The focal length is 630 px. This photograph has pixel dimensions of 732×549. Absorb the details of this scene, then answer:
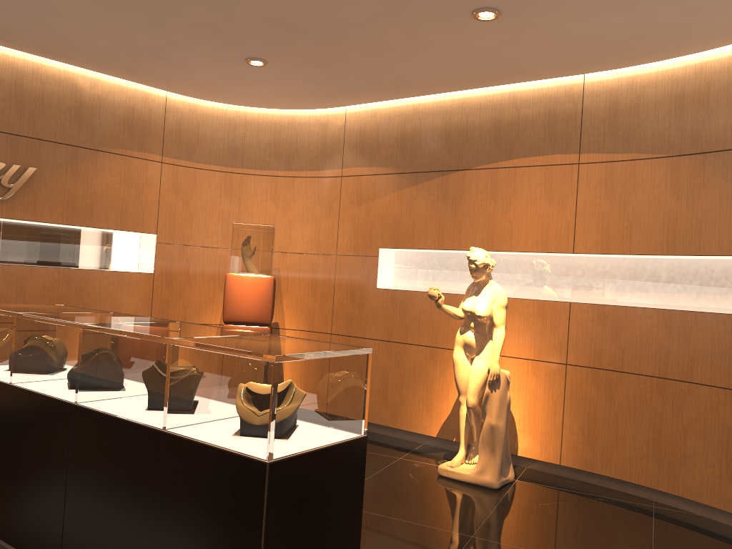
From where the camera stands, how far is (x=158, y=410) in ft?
8.49

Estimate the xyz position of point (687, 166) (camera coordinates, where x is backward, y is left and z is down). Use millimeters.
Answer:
(-4682, -2373, -795)

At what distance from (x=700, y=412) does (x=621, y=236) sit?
142cm

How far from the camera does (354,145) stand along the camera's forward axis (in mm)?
6613

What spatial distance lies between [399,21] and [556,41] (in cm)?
115

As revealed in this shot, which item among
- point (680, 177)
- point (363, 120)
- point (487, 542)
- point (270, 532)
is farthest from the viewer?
point (363, 120)

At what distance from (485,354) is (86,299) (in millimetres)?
3801

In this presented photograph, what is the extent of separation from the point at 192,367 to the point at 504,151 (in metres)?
3.97

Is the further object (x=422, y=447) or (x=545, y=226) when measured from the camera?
(x=422, y=447)

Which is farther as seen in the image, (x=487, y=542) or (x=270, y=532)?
(x=487, y=542)

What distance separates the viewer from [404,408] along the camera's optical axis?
20.1ft

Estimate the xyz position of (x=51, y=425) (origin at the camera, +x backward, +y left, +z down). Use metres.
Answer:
(-3.04, 1.51, 0.72)

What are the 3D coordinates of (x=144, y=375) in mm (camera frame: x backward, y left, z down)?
(-2650, 925, 423)

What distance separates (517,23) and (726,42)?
4.79 feet

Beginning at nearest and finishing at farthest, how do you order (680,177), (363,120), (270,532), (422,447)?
1. (270,532)
2. (680,177)
3. (422,447)
4. (363,120)

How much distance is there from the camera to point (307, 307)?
6840 mm

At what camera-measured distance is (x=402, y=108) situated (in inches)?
248

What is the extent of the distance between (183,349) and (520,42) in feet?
11.2

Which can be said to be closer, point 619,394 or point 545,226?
point 619,394

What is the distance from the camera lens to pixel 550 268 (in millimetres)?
5355

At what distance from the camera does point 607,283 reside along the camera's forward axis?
507 centimetres

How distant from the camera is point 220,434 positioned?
7.77 feet

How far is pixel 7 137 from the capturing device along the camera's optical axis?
18.3ft
